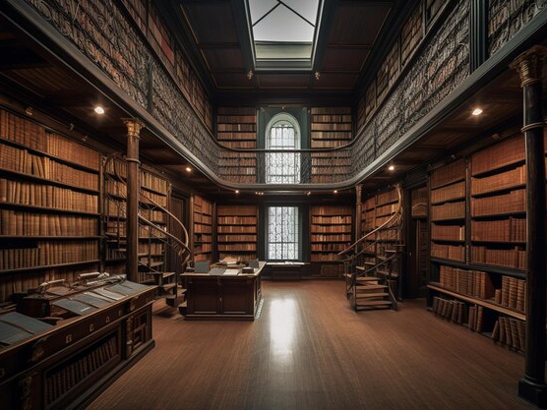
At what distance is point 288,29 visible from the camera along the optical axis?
7.69 m

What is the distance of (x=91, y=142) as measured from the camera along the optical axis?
4182 millimetres

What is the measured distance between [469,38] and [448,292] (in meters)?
3.50

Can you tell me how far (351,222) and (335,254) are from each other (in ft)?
3.62

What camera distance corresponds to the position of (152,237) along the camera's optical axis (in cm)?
558

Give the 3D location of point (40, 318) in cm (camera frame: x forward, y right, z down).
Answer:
(218, -165, 80)

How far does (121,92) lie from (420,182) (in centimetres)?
518

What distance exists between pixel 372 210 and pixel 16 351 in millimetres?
8027

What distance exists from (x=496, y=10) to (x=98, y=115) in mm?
4391

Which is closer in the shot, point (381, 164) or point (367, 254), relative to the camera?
point (381, 164)

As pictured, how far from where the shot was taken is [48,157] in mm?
3498

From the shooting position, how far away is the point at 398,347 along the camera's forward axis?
11.4ft

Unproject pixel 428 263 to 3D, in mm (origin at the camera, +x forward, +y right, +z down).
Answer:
(5256, 2741, 1024)

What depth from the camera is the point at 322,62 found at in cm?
798

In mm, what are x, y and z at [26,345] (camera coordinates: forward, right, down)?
(1788, -1436, 818)

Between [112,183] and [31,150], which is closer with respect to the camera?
[31,150]

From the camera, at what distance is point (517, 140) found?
350 cm

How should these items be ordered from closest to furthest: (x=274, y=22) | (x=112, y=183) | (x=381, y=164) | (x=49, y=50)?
(x=49, y=50) < (x=112, y=183) < (x=381, y=164) < (x=274, y=22)

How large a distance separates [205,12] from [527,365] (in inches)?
295

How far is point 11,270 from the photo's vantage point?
2.94m

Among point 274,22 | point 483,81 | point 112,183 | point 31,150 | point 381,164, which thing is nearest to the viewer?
point 483,81

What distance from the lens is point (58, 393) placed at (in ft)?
7.05
